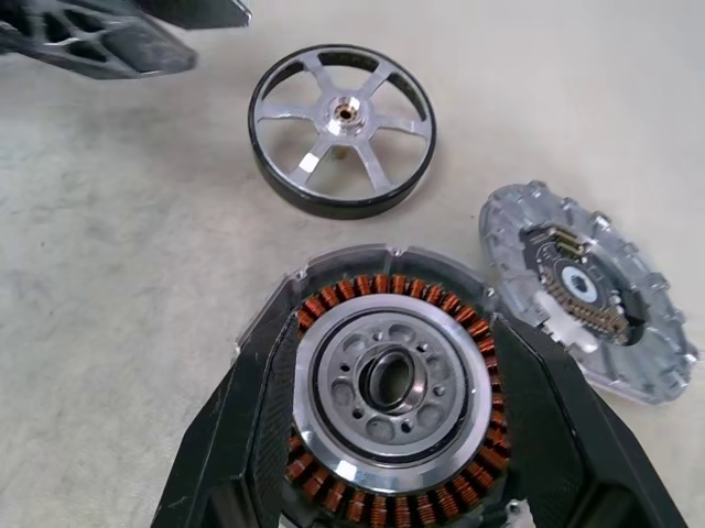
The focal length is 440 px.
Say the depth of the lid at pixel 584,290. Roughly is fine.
6 in
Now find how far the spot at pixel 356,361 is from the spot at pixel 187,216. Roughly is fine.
4 in
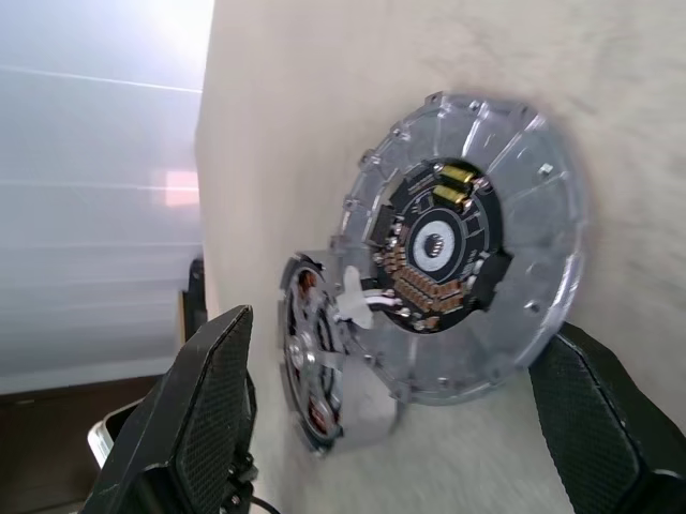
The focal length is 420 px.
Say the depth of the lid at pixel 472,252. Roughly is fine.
4 in
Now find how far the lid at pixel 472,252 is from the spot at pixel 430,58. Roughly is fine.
3 in
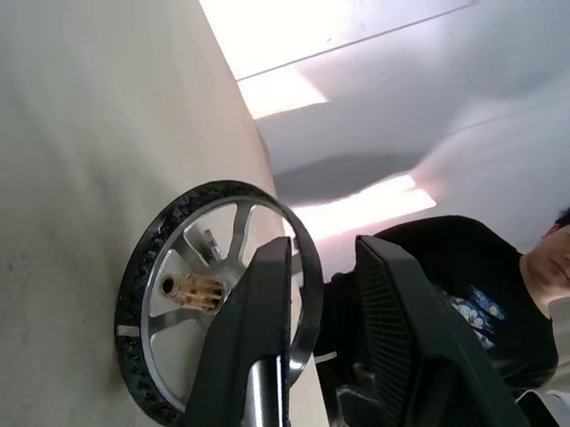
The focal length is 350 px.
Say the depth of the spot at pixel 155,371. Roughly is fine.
5 in
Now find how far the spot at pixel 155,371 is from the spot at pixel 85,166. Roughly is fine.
4 in
